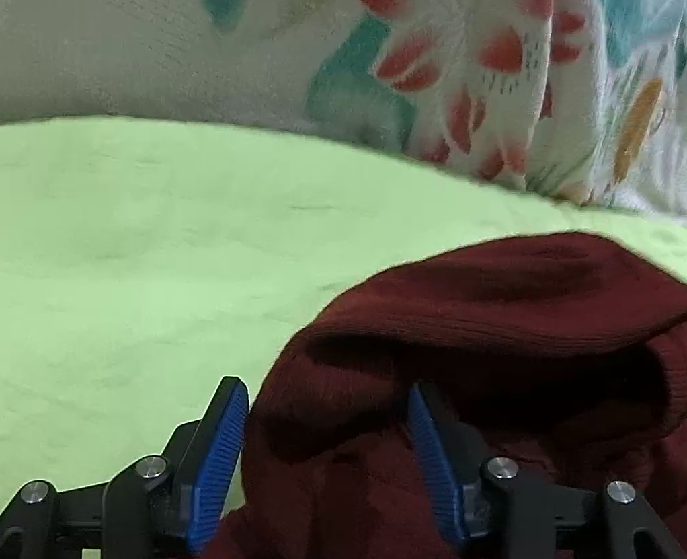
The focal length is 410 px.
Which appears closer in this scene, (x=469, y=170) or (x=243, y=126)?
(x=243, y=126)

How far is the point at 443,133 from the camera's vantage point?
0.949 feet

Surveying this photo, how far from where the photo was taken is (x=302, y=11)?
0.657 ft

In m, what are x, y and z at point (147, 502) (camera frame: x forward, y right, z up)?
(0.065, -0.037, -0.043)

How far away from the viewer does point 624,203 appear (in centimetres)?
37.8

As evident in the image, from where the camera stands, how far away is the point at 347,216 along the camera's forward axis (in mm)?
238

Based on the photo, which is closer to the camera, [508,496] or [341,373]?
[508,496]

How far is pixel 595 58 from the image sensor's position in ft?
0.804

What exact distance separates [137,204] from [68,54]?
109 mm

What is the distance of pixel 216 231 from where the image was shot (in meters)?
0.204

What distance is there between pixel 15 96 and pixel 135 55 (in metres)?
0.087

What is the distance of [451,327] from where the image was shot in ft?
0.408

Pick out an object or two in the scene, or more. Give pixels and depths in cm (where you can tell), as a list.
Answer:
- green sheet (69, 266): 16.7 cm
- dark red sweater (472, 354)

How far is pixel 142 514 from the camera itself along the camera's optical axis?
61 mm

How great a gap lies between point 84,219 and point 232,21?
135mm

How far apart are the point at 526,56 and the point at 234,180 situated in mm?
213

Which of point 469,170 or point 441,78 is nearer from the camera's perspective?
point 441,78

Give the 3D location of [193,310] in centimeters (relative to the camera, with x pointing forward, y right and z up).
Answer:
(18.1, -6.8, -1.4)
